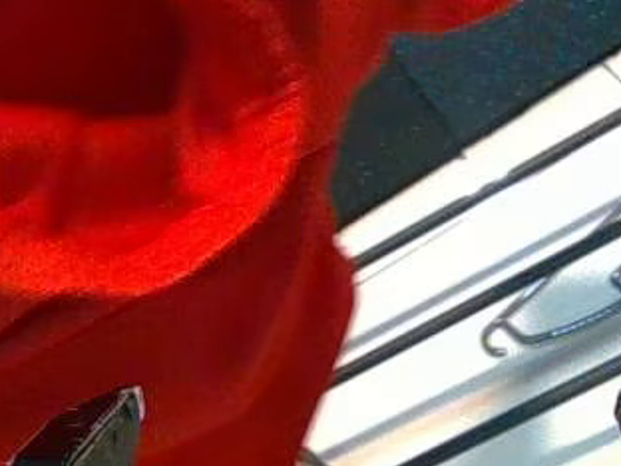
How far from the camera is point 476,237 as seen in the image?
2.856 ft

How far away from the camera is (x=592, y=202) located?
83.6cm

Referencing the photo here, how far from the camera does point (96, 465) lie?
9.0cm

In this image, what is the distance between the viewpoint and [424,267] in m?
0.877

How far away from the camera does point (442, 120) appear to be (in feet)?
3.276

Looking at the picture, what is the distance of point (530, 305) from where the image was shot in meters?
0.798

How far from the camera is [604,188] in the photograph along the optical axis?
2.753ft

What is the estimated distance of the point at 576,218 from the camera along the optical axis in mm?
833

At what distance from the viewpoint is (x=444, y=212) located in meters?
0.882

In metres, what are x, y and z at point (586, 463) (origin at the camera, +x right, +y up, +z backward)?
(0.246, -0.204, -0.690)
